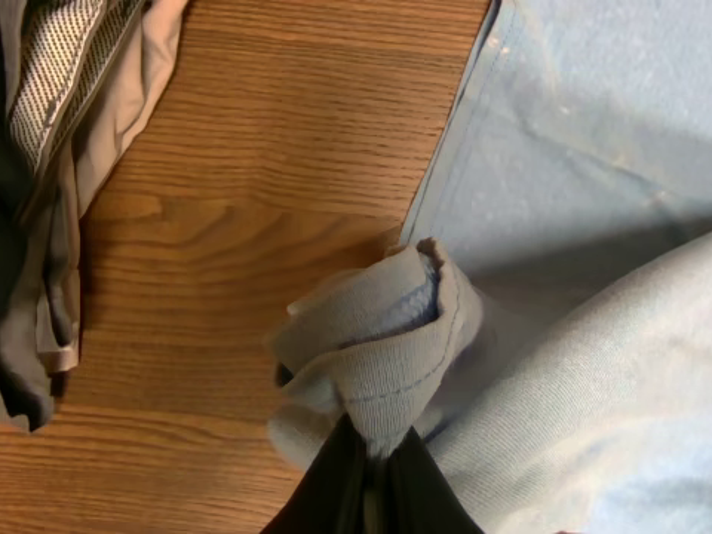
Query: Camera-to-point at (549, 128) range?
A: 538 mm
B: 258 mm
Result: B: 258 mm
Query: Camera-to-point at (525, 119) range?
A: 391 mm
B: 170 mm
C: 594 mm
D: 258 mm
Result: D: 258 mm
Query: Camera-to-point at (677, 140) range?
A: 105 mm
B: 164 mm
C: 257 mm
D: 67 mm
Result: C: 257 mm
Query: Camera-to-point at (153, 117) range?
A: 571 mm
B: 261 mm
C: 2730 mm
D: 1248 mm
Result: B: 261 mm
Query: Camera-to-point at (21, 490) range?
A: 618 mm
B: 289 mm
Result: B: 289 mm
